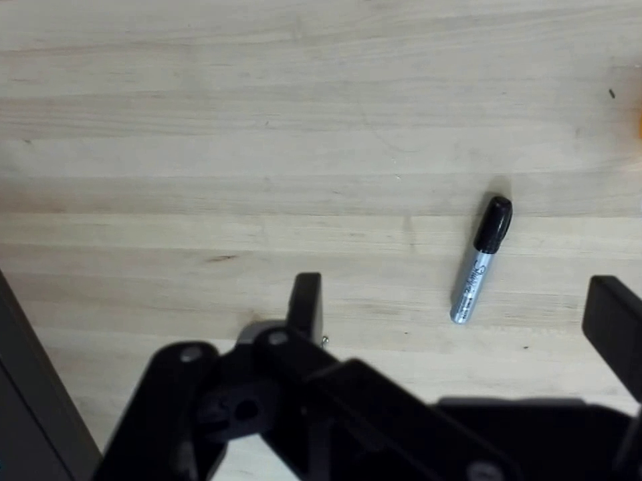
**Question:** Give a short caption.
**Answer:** Marker on a wooden surface near a gripper

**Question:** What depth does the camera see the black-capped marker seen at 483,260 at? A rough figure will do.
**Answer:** 0.44 metres.

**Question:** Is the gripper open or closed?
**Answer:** The gripper is open.

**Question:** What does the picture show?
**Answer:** A marker with a black cap and a pale barrel lies on a light wooden surface, with a black robot gripper in the foreground.

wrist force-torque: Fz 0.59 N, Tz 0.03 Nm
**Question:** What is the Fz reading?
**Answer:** The Fz reading is 0.59 N.

